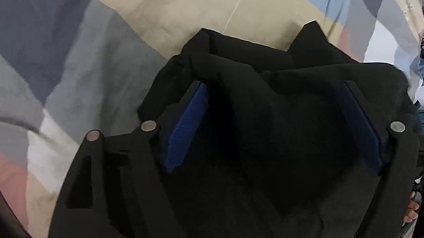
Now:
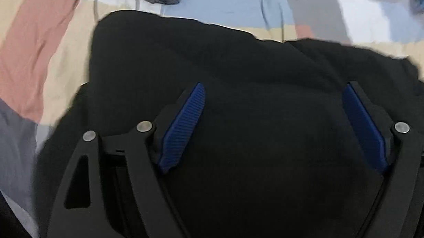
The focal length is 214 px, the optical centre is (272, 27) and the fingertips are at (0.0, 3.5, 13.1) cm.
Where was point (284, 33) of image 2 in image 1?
[333, 29]
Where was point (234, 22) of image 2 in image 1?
out of view
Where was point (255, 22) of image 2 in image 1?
[320, 3]
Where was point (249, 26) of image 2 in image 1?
[315, 4]
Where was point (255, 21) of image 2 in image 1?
[320, 2]
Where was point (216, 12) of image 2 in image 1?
out of view
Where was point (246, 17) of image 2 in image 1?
out of view
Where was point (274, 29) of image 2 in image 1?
[328, 19]
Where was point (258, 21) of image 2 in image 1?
[323, 4]
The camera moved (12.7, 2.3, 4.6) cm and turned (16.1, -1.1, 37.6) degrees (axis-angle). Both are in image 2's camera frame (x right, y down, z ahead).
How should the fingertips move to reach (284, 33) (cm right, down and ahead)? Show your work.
Same point in image 1: (333, 29)
Lens distortion: small
Corrected for the turn = (333, 29) rotated by (-16.1, 1.1, -37.6) degrees = (346, 46)
Shift in x = 346 - 284 = 62 px
Pixels from centre = 346 - 272 = 74 px
Depth = (focal length · move right - pixels from centre · move ahead) / shift = (214 · 12.7 - 74 · 4.6) / 62 = (2717.8 - 340.4) / 62 = 2377.4 / 62 = 38.3 cm
Right of the camera = (x - centre x) · depth / focal length = (284 - 272) · 38.3 / 214 = 2.1 cm
Down from the camera = (y - centre y) · depth / focal length = (33 - 27) · 38.3 / 214 = 1.1 cm
Offset = (right, down, depth) - fingertips = (2.1, 1.1, 38.3) - (0.0, 3.5, 13.1) = (2.1, -2.4, 25.2) cm
Would the fingertips close on that exact spot? no
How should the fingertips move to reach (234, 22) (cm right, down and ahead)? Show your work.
Same point in image 1: out of view, so can't triangulate
Depth by eye ≈ 36.8 cm
Right of the camera ≈ -6.7 cm
Down from the camera ≈ -0.8 cm
Offset = (right, down, depth) - fingertips = (-6.7, -0.8, 36.8) - (0.0, 3.5, 13.1) = (-6.7, -4.3, 23.7) cm
Would the fingertips close on that exact spot? no
